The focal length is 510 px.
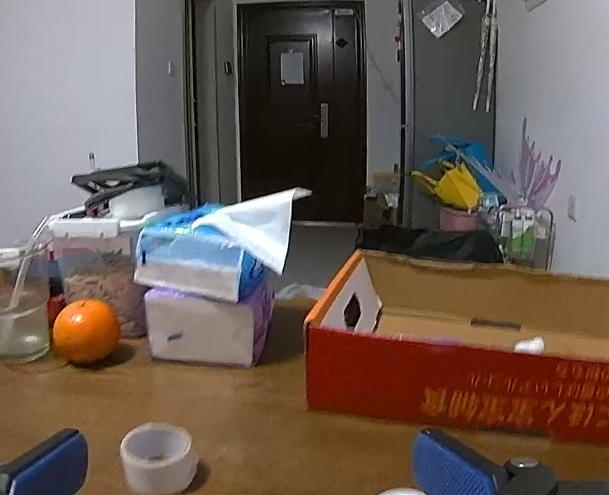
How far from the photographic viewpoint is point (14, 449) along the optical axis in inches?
11.86

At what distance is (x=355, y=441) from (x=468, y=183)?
2.420 metres

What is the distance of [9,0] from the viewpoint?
2.460 metres

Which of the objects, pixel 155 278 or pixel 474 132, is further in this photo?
pixel 474 132

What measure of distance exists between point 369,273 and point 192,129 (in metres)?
3.365

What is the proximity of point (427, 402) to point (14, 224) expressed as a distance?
305.6 cm

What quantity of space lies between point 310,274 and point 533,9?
2.077m

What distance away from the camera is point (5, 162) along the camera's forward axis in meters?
2.687

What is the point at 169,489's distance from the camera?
0.273 meters

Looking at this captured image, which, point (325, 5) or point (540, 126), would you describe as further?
point (325, 5)

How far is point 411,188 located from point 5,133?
247.1 cm

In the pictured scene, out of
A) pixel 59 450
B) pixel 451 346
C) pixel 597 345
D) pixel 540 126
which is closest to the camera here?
pixel 59 450

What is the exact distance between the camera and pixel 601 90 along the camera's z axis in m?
1.479

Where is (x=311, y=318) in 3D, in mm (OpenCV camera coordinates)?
(5, 51, 371)

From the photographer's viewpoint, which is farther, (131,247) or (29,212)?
(29,212)

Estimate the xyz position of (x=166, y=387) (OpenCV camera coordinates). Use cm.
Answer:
(-11.4, 11.6, 40.4)

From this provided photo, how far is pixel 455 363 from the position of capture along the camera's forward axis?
33.4 centimetres

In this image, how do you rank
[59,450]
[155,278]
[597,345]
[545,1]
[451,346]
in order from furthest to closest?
[545,1], [597,345], [155,278], [451,346], [59,450]

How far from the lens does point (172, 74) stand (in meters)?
3.133

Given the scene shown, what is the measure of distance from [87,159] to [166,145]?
581mm

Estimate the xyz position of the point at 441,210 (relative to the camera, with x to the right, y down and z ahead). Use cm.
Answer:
(76.6, -21.6, 280.3)

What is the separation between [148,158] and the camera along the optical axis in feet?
9.218

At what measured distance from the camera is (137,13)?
2.514 meters
